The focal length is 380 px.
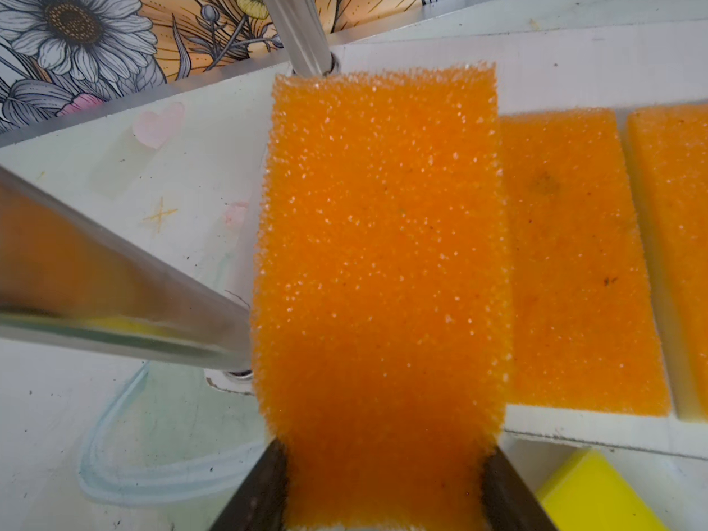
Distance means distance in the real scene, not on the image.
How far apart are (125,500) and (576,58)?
0.35 metres

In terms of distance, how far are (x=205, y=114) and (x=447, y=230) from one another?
313 mm

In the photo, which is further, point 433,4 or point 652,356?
point 433,4

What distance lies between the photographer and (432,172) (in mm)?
104

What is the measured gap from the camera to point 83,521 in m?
0.24

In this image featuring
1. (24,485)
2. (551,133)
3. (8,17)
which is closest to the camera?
(551,133)

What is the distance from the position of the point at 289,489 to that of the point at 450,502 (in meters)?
0.04

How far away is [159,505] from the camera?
0.765 feet

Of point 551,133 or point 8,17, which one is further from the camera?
point 8,17

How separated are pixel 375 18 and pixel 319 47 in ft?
0.61

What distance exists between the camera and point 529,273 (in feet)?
0.45

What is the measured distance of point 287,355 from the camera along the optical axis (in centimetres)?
9.9

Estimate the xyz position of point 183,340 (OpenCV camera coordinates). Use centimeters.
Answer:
(-5.6, 2.3, 13.3)

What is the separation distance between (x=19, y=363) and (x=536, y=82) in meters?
0.39

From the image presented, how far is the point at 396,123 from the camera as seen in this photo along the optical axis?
108 millimetres

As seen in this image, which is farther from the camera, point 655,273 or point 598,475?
point 598,475

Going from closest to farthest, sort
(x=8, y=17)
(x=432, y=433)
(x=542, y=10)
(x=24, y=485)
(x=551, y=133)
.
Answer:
1. (x=432, y=433)
2. (x=551, y=133)
3. (x=24, y=485)
4. (x=542, y=10)
5. (x=8, y=17)

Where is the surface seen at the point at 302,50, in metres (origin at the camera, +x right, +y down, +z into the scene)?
(-0.028, -0.115, 0.213)

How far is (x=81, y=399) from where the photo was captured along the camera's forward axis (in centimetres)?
27.2

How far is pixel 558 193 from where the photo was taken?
145mm

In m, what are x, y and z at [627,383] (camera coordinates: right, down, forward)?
(0.090, 0.036, 0.119)

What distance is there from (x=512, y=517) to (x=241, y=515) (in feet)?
0.16

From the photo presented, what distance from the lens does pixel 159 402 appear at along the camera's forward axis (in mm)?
256
